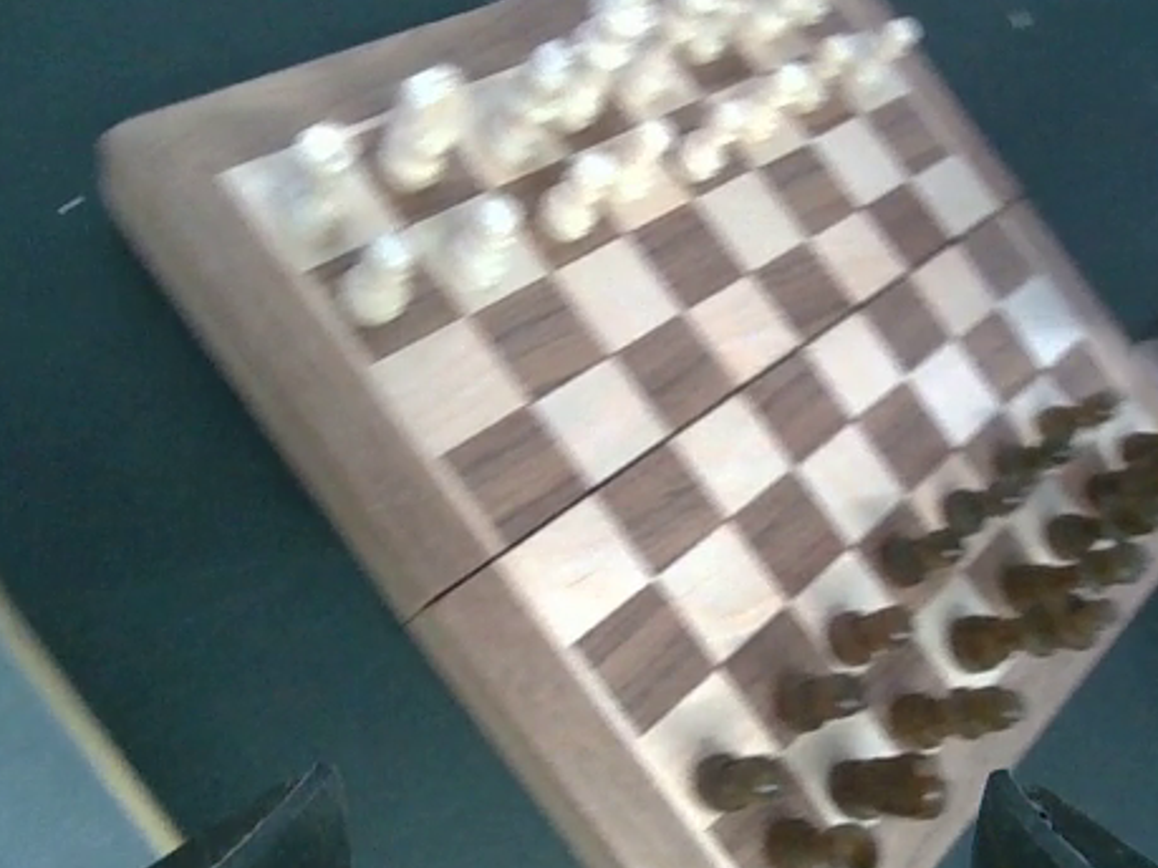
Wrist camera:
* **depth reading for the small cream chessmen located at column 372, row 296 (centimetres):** 24.9
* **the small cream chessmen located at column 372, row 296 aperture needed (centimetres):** 1.5
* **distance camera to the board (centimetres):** 27.3
